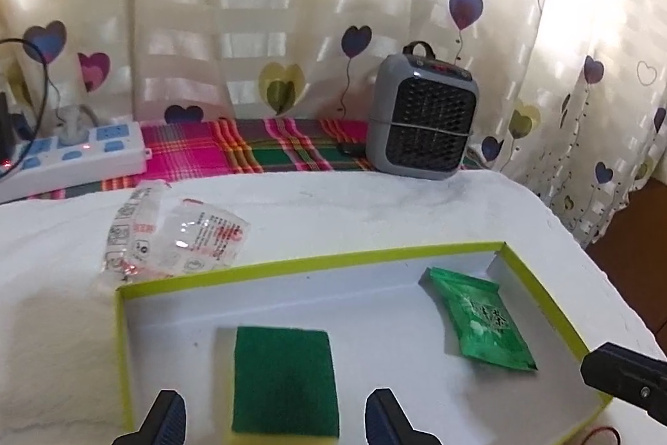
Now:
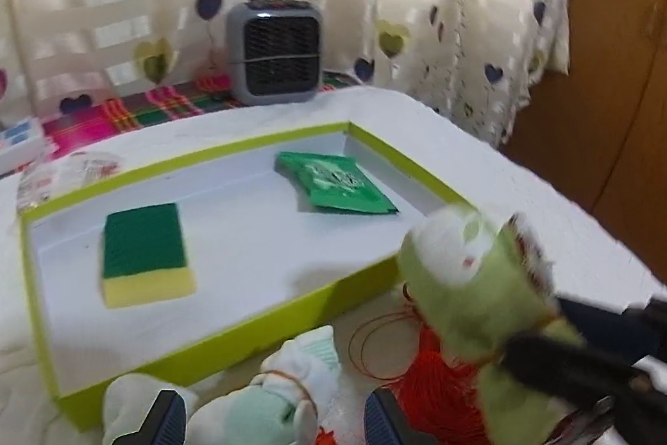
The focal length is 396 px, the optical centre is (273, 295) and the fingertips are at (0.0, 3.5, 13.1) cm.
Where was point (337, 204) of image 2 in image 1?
[487, 355]
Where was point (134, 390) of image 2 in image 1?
out of view
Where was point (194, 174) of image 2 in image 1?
[338, 277]
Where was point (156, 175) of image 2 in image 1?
[296, 273]
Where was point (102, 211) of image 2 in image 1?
[223, 305]
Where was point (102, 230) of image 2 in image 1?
[224, 339]
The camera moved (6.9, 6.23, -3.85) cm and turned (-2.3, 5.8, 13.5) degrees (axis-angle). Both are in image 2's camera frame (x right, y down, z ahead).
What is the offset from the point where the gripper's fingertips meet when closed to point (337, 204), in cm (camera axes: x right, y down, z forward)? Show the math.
Same point in image 1: (487, 355)
Lens distortion: too large to triangulate
Estimated depth ≈ 26.9 cm
Right of the camera ≈ 4.5 cm
Down from the camera ≈ -6.3 cm
From the fingertips = (right, down, depth) − fingertips = (4.5, -6.3, 26.9) − (0.0, 3.5, 13.1) = (4.5, -9.8, 13.8) cm
Between the fingers? no
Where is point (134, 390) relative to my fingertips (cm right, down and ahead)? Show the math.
Same point in image 1: out of view, so can't triangulate
Estimated depth ≈ 13.9 cm
Right of the camera ≈ -5.2 cm
Down from the camera ≈ 3.5 cm
From the fingertips = (right, down, depth) − fingertips = (-5.2, 3.5, 13.9) − (0.0, 3.5, 13.1) = (-5.2, 0.0, 0.8) cm
Between the fingers? no
